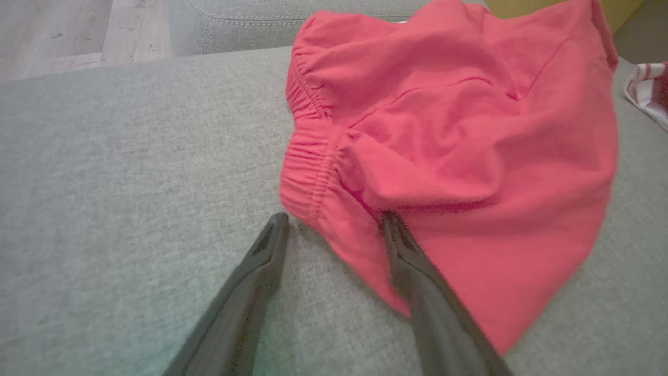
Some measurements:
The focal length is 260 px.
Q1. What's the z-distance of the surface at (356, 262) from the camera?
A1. 9.2 cm.

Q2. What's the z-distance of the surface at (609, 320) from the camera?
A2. 10.1 cm.

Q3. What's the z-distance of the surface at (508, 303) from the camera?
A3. 8.9 cm.

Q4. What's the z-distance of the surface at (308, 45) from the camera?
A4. 14.8 cm.

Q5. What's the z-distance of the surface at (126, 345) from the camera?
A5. 7.5 cm.

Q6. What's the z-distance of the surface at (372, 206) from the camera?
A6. 10.0 cm.

